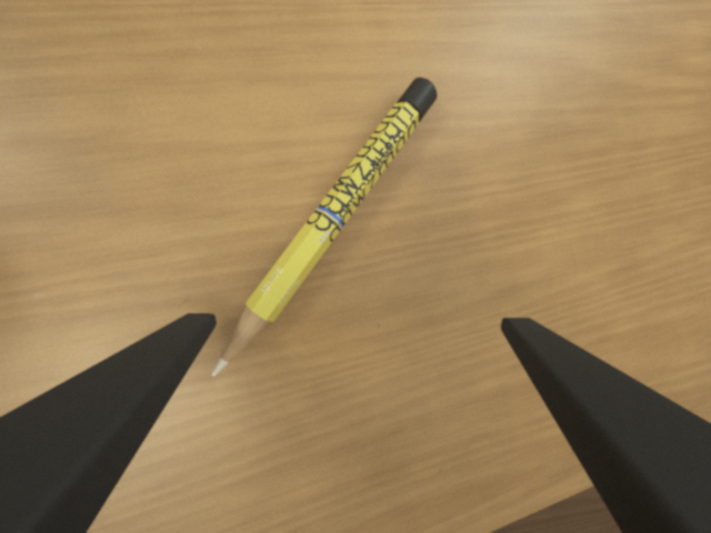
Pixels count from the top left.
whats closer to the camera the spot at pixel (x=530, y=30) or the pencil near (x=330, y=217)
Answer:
The pencil near (x=330, y=217) is in front.
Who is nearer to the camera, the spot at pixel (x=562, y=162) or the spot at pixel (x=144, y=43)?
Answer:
Pretty sure it's the spot at pixel (x=144, y=43).
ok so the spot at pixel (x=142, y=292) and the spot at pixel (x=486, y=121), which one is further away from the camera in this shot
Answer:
I think the spot at pixel (x=486, y=121).
